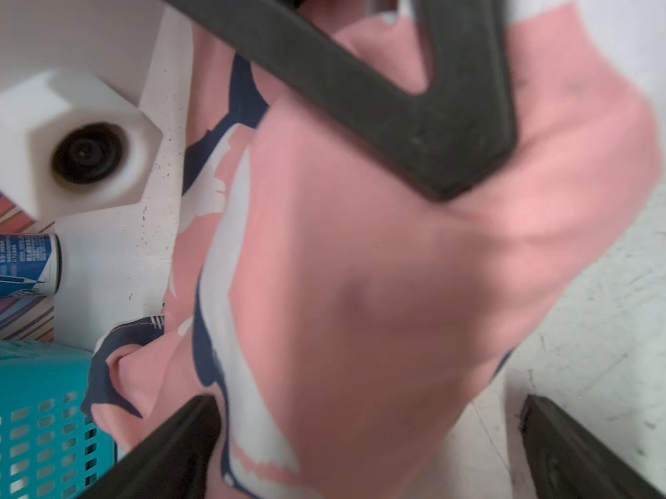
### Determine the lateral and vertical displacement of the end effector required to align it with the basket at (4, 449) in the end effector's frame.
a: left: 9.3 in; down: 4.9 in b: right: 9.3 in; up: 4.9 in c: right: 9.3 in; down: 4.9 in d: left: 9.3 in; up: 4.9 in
a

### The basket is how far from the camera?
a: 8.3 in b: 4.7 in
a

